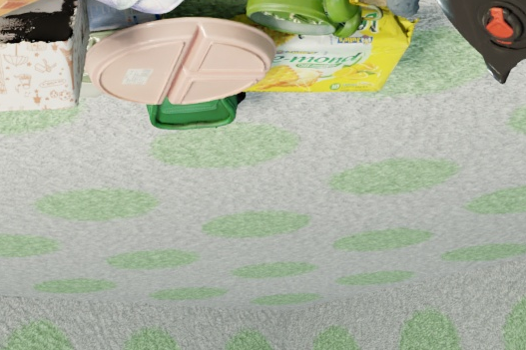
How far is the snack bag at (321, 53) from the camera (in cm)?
117.1
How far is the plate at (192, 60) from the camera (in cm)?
108.4
